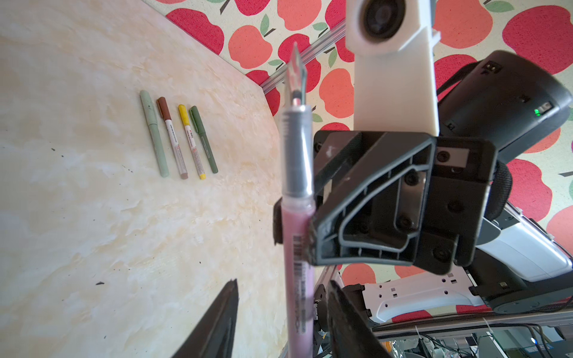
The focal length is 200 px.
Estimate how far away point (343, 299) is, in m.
0.077
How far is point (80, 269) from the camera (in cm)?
19.1
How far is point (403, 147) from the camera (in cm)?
9.2
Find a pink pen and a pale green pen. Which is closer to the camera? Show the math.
Pink pen: pixel (301, 346), depth ≈ 7.9 cm
Pale green pen: pixel (146, 100), depth ≈ 31.6 cm
Depths: 7.9 < 31.6
Closer: pink pen
